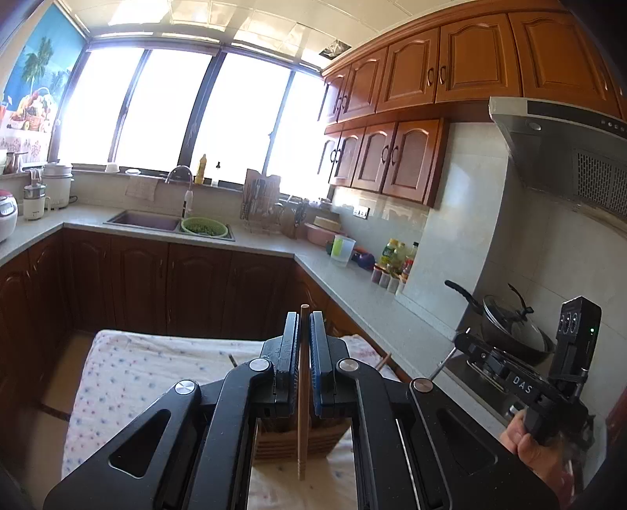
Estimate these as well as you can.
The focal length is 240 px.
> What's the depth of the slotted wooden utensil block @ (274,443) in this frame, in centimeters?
27.0 cm
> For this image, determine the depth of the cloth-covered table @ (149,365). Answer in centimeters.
41.8 cm
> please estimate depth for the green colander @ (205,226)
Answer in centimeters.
142.0 cm
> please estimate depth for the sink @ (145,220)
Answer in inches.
55.9 in
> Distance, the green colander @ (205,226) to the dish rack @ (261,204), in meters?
0.444 m
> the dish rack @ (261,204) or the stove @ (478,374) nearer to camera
The stove
